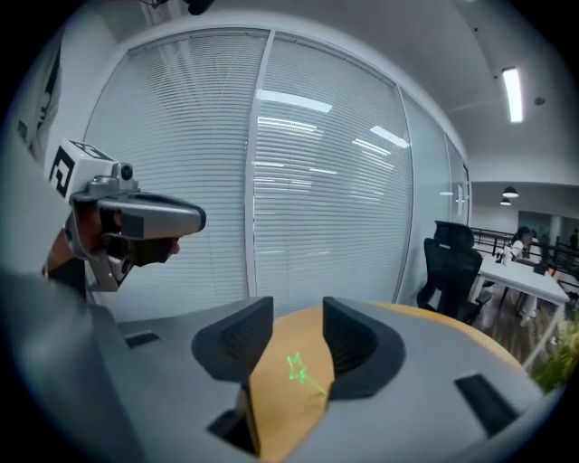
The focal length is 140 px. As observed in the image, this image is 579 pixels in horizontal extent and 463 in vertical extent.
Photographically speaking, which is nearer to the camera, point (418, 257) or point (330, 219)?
point (330, 219)

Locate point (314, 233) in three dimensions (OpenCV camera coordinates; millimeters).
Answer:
(108, 16, 651)

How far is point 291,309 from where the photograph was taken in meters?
0.69

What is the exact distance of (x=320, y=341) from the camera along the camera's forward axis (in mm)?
396

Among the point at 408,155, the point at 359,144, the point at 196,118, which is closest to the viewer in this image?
the point at 196,118

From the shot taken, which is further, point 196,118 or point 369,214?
point 369,214

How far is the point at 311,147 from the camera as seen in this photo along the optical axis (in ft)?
1.91

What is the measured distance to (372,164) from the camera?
2.272 ft

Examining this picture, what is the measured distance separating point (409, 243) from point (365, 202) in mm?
601

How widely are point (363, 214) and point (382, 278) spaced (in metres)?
0.54

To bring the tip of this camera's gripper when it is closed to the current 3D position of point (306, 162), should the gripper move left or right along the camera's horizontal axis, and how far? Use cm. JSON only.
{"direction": "right", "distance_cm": 7.2}

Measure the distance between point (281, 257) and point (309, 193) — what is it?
323mm

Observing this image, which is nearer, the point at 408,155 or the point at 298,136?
the point at 298,136

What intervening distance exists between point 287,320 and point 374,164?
938 millimetres

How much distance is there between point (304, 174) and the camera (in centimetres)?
59.3

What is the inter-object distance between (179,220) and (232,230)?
47.5 cm

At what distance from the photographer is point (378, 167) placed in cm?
70.9

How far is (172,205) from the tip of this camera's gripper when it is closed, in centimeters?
12.7

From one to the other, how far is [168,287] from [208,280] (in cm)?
21.5

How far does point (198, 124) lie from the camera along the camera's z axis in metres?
0.43

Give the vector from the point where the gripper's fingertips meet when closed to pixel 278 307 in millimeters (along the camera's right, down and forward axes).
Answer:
(-65, 350, 557)

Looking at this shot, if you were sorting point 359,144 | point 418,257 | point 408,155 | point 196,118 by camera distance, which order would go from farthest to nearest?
point 418,257 → point 408,155 → point 359,144 → point 196,118

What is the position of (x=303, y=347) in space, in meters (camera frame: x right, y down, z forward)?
(0.038, 0.391, 0.373)

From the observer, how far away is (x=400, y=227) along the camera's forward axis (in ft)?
2.77

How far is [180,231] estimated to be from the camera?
0.11m

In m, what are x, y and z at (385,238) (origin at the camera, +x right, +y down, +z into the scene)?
(0.626, 0.052, 0.809)

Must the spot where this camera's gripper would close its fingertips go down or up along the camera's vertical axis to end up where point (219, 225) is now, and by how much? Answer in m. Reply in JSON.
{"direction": "up", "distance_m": 0.073}
